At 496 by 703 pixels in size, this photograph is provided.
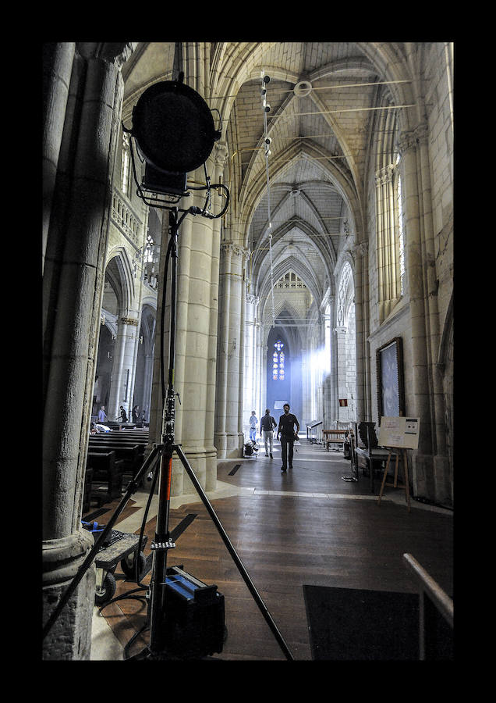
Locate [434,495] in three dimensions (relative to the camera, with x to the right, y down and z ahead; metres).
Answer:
(2.91, 2.25, 5.63)

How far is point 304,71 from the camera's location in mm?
9688

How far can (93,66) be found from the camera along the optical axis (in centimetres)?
176

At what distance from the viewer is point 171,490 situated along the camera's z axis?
5.06 m

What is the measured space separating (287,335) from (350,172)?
82.2 feet

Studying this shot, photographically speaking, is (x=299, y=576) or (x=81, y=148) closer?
(x=81, y=148)

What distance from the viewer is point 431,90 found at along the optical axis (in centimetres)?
634

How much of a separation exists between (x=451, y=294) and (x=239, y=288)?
725cm

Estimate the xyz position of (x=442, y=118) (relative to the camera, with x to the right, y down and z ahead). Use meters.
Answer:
(3.19, -3.81, 5.89)

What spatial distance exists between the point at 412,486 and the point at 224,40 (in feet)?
21.7

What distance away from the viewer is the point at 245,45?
689 centimetres

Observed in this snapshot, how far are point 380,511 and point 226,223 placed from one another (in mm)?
9653

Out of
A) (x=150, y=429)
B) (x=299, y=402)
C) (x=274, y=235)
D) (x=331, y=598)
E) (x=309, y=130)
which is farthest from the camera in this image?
(x=299, y=402)

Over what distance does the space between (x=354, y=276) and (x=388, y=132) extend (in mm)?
3956

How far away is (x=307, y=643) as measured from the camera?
6.15 feet

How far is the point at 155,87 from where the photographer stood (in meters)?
1.53

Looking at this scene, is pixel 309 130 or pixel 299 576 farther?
pixel 309 130

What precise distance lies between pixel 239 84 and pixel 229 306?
5.65 m

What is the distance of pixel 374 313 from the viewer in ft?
31.4

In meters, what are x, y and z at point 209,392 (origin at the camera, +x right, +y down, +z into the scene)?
(-0.64, 0.68, 5.98)

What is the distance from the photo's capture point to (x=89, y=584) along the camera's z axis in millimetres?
1505

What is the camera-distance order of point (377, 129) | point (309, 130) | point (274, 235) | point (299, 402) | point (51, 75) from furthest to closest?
point (299, 402), point (274, 235), point (309, 130), point (377, 129), point (51, 75)

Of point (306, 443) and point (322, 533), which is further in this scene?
point (306, 443)
